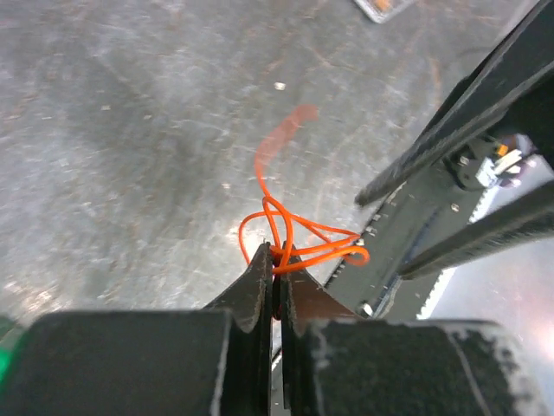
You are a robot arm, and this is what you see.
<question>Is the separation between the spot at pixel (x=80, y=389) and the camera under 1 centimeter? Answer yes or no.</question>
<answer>No.</answer>
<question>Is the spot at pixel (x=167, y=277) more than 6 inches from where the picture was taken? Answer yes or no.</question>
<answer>Yes.</answer>
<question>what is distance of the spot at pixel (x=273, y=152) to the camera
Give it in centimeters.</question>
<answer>28.0 centimeters.</answer>
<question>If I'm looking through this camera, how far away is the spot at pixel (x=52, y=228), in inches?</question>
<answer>8.1 inches.</answer>
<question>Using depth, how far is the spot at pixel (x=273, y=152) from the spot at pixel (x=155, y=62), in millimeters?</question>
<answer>109 millimeters.</answer>
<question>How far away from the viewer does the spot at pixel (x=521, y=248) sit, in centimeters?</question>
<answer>45.7 centimeters.</answer>
